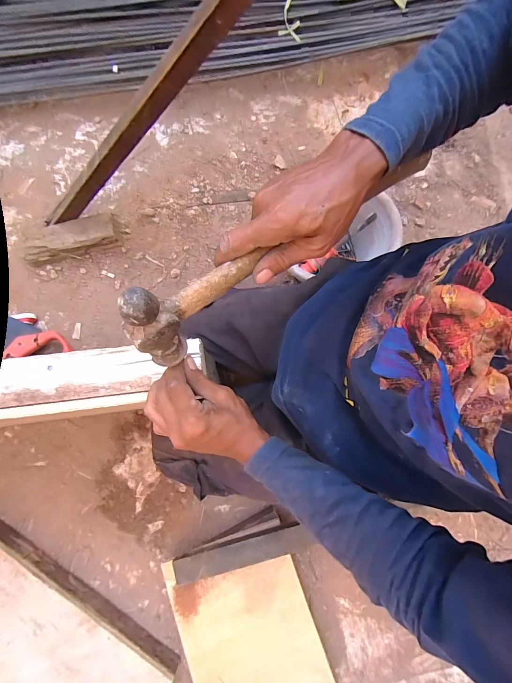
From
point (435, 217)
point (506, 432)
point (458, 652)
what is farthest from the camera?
point (435, 217)

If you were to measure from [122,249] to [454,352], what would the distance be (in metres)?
0.812

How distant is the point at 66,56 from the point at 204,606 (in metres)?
1.372

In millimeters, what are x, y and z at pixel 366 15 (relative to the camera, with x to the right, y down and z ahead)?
(290, -850, 852)

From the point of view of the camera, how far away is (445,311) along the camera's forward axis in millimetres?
241

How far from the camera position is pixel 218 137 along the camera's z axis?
903 millimetres

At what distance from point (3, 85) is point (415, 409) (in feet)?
4.167

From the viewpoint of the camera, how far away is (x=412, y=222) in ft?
2.735

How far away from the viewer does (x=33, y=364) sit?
0.365 m

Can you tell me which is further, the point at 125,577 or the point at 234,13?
the point at 125,577

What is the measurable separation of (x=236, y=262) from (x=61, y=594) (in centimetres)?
77.3

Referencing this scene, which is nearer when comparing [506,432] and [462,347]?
[506,432]

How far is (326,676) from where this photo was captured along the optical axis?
0.616 m

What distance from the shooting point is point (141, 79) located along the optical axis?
87.0 centimetres

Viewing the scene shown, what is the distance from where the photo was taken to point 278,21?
873 millimetres

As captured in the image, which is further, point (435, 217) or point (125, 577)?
point (435, 217)

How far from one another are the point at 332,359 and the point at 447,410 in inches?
6.89

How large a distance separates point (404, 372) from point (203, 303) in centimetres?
19.8

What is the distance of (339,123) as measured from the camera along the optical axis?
0.905 metres

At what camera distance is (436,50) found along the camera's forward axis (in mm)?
266

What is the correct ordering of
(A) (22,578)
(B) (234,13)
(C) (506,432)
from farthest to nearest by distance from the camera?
(A) (22,578) → (B) (234,13) → (C) (506,432)

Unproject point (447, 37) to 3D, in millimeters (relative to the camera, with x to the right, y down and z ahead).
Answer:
(158, -250, 269)

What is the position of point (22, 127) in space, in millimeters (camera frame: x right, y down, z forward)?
(-662, -605, 925)
